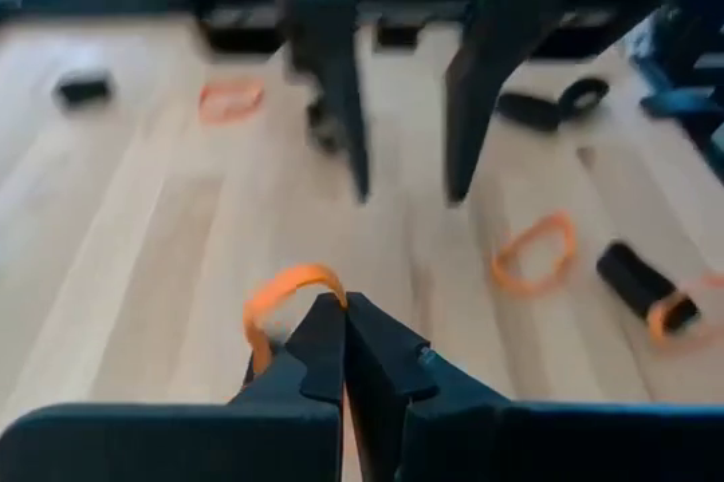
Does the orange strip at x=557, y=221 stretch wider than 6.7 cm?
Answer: nope
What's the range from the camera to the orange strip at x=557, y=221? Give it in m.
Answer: 0.301 m
